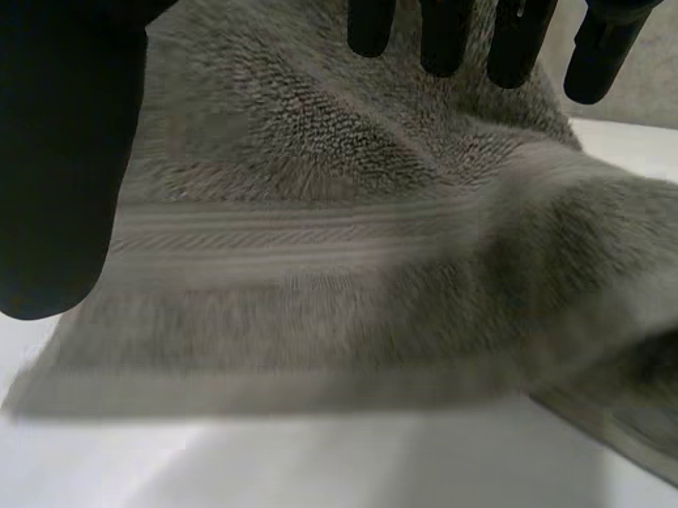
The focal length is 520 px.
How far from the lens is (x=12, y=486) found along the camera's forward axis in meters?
0.253

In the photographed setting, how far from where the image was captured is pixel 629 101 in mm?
568

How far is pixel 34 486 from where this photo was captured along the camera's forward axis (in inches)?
9.89

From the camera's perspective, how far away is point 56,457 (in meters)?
0.262

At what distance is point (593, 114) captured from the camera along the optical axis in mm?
588
